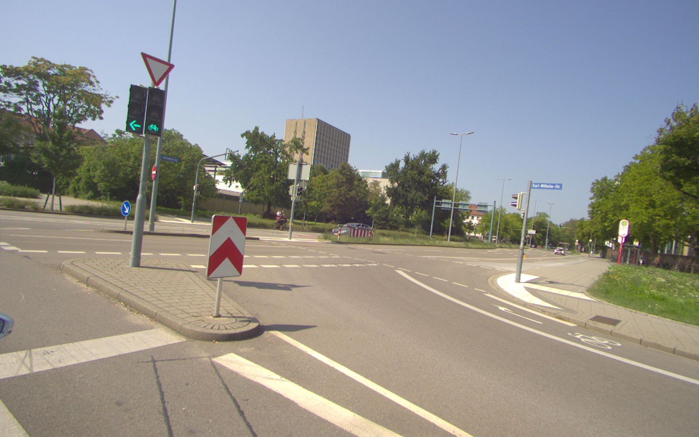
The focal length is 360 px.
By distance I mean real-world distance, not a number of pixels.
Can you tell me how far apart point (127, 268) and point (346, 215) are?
5880 cm

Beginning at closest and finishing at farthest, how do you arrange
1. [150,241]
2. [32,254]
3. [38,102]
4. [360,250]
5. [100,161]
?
[32,254] < [150,241] < [360,250] < [100,161] < [38,102]

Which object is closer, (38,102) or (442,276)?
(442,276)

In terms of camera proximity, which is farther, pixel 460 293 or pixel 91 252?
pixel 460 293

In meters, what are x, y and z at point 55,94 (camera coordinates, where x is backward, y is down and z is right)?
(-48.70, -17.38, -40.14)

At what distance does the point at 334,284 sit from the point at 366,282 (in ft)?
3.86

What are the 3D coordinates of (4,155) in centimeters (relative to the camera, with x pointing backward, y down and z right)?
(-4995, -974, -4822)

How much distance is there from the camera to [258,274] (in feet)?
27.5

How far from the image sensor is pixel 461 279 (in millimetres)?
12177

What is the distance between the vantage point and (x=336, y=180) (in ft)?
205

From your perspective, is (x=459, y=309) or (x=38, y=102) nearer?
(x=459, y=309)

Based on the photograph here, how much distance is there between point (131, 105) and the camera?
6.28m

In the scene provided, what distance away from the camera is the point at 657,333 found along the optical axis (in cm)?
771

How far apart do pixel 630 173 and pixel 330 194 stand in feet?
145

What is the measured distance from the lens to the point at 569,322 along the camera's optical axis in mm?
8129

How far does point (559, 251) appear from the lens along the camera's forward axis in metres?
74.6

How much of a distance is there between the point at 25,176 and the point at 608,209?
79.8 meters

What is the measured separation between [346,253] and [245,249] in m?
11.3

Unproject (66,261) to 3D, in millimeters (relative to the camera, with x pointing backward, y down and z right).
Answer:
(-6243, 560, -4950)

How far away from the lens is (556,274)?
16.4m

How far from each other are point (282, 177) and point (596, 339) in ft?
134

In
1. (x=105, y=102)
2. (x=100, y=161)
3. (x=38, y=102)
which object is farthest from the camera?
(x=105, y=102)

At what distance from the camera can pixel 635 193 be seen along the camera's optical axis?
46892mm
